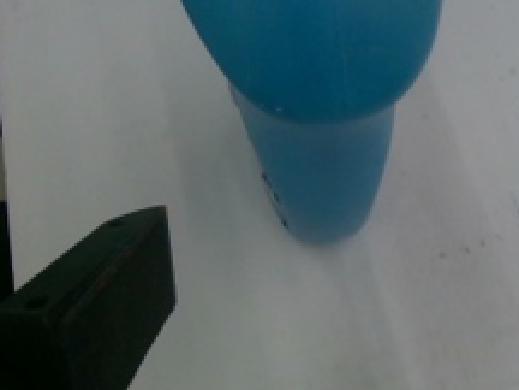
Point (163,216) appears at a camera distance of 9.5cm.
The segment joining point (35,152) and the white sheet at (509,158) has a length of 25.4cm.
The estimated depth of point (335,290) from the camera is 21.5cm.
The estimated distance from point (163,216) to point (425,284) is 15.7cm.
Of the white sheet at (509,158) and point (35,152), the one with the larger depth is point (35,152).
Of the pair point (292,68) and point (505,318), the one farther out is point (505,318).
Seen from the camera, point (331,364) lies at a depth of 20.5cm.
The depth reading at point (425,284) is 20.8cm.
